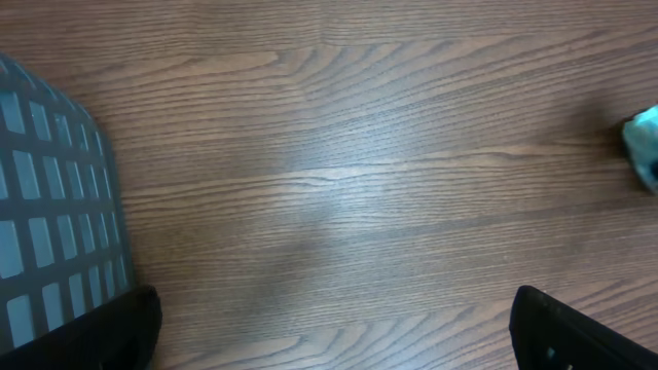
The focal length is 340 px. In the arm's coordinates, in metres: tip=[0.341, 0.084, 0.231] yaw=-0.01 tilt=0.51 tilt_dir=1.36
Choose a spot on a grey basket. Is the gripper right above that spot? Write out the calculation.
Grey basket: at (65, 250)
Where the gripper would land: (303, 230)
Error right in the picture ≈ -0.149 m
Error up in the picture ≈ -0.002 m
Picture right, in the arm's axes = (cos(yaw), sin(yaw)) = (cos(-0.01), sin(-0.01)) = (1.000, -0.010)
Picture up, in the arm's axes = (-sin(yaw), cos(yaw)) = (0.010, 1.000)
Move = error right × picture right + error up × picture up = -0.149 × (1.000, -0.010) + (-0.002) × (0.010, 1.000) = (-0.149, -0.001) m
Goal = tip + move = (0.341, 0.084) + (-0.149, -0.001) = (0.192, 0.083) m
Length of the move = √((-0.149)² + (-0.001)²) = 0.149 m
Lined up (within 0.02 m)? 0.149 ≥ 0.02, so no
